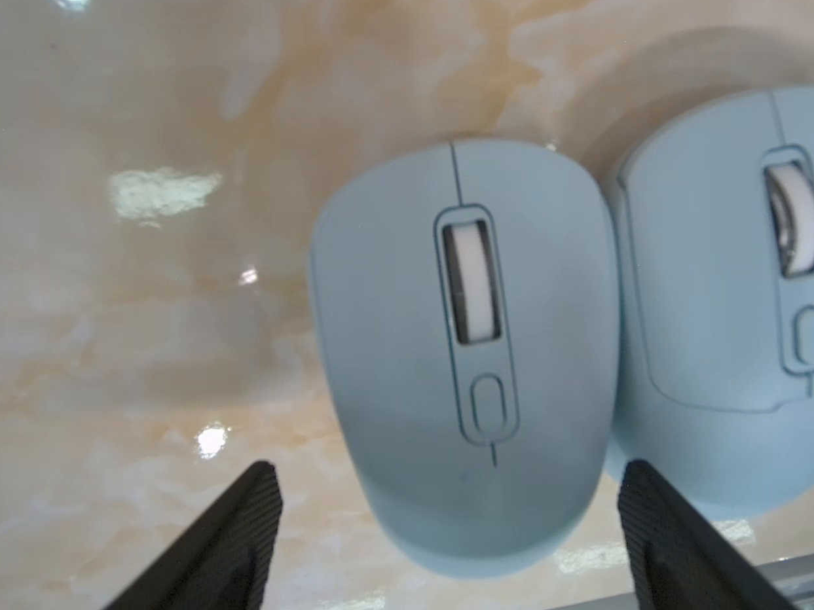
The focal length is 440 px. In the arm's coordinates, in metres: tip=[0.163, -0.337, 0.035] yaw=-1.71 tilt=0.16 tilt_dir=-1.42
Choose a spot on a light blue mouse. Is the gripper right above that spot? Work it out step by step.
Light blue mouse: pixel (465, 277)
Going straight down, the gripper lands at: (454, 489)
Offset right in the picture: about 0.002 m
Offset up in the picture: about 0.048 m
Picture right, in the arm's axes = (cos(yaw), sin(yaw)) = (cos(-1.71), sin(-1.71)) = (-0.139, -0.990)
Picture up, in the arm's axes = (-sin(yaw), cos(yaw)) = (0.990, -0.139)
Move = offset right * picture right + offset up * picture up = 0.002 * (-0.139, -0.990) + 0.048 * (0.990, -0.139) = (0.047, -0.009) m
Goal = tip + move = (0.163, -0.337) + (0.047, -0.009) = (0.210, -0.346) m
Distance to move = sqrt(0.047^2 + (-0.009)^2) = 0.048 m
Lined up (within 0.02 m)? 0.048 >= 0.02, so no
